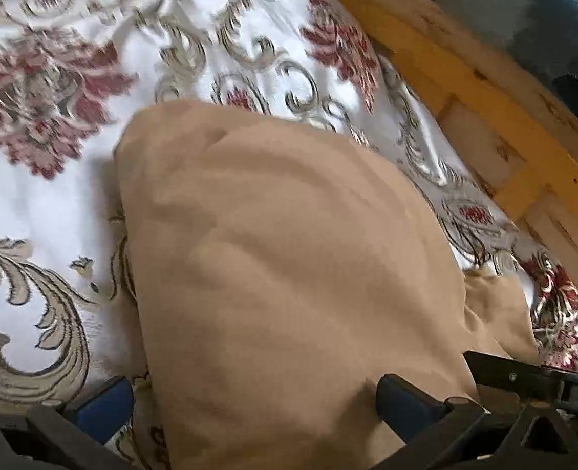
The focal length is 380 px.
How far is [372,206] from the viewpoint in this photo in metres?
0.186

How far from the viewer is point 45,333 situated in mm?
141

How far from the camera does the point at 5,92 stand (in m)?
0.212

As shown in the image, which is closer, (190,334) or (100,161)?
(190,334)

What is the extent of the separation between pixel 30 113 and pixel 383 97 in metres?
0.442

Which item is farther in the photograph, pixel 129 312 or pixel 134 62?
pixel 134 62

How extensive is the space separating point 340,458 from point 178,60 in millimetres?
349

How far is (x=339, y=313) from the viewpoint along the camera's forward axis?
15.0 cm

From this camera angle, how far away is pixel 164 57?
316mm

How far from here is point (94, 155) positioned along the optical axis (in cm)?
23.4

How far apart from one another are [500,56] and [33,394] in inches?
24.31

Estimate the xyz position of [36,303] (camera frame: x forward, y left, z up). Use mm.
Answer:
(148, 119, -29)

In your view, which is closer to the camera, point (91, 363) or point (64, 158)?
point (91, 363)

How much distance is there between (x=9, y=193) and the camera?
180mm

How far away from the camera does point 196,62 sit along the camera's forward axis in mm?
345

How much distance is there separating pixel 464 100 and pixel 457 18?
0.137 meters

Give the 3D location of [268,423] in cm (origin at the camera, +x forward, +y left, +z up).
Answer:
(11.7, 0.6, -6.3)

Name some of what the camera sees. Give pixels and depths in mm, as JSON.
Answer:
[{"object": "wooden bed rail", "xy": [508, 127], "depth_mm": 454}, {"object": "tan garment", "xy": [281, 260], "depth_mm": 153}]
